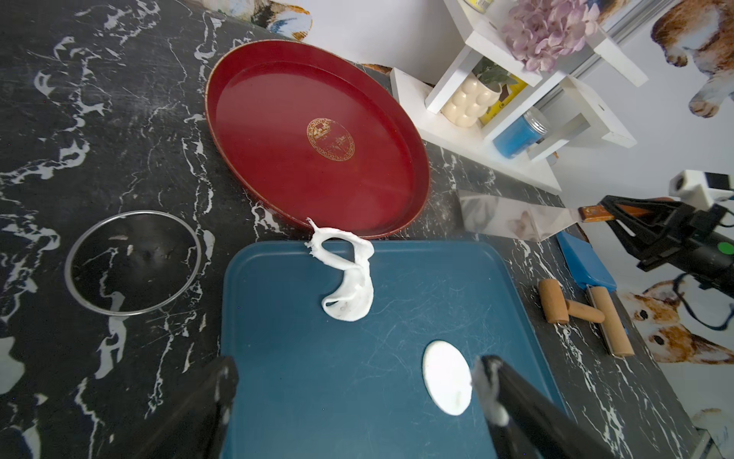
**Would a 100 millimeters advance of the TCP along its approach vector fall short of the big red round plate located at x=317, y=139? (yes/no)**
yes

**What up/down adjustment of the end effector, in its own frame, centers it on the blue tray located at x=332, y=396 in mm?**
133 millimeters down

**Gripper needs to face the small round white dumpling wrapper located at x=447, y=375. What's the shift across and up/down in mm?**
93 millimeters to the right, 169 millimeters down

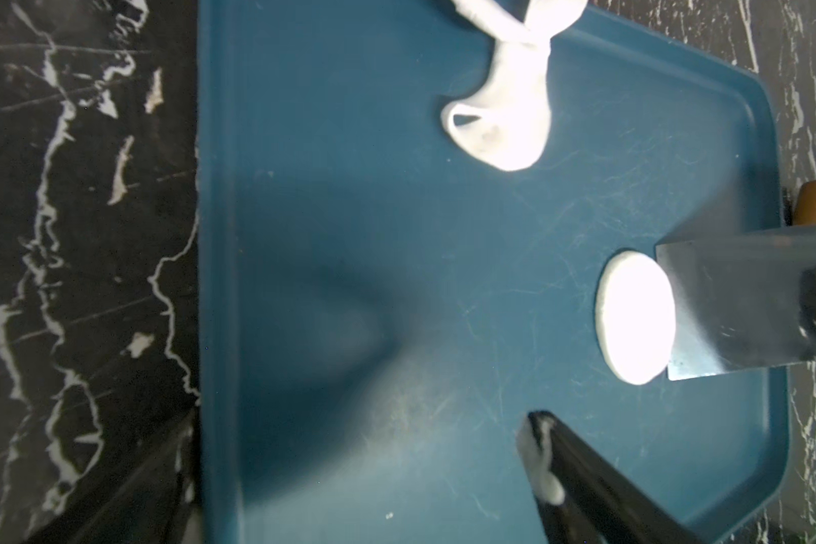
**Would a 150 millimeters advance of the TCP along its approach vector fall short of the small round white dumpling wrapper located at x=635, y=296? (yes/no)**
no

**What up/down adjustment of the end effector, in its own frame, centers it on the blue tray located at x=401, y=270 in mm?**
20 millimeters up

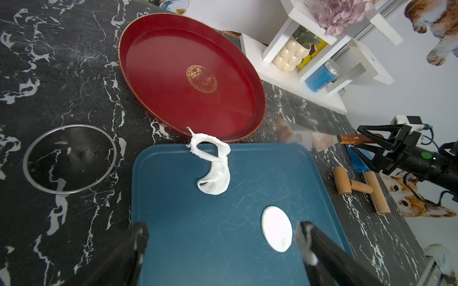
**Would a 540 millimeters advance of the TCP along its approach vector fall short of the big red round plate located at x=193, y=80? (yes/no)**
no

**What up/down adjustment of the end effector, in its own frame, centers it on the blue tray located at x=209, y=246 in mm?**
128 millimeters down

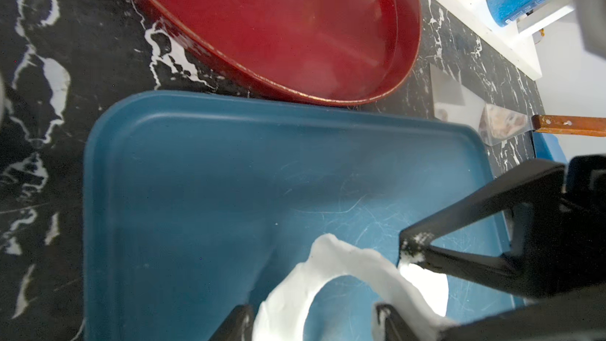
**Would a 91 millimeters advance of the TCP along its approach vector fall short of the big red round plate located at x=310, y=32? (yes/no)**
yes

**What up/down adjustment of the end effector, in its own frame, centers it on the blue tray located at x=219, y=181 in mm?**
21 millimeters up

